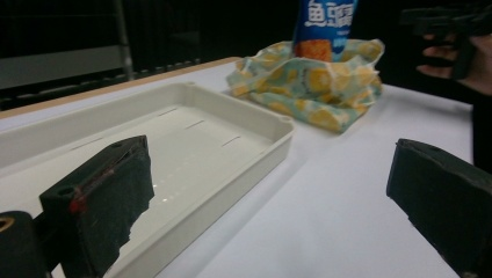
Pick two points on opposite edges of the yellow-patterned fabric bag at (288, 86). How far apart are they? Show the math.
True span ≈ 27.3 cm
Edge pixels: (229, 86), (381, 86)
Span in pixels = 381 − 229 = 152 px
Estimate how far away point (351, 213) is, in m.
0.232
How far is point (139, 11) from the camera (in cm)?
215.9
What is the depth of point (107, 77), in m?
2.115
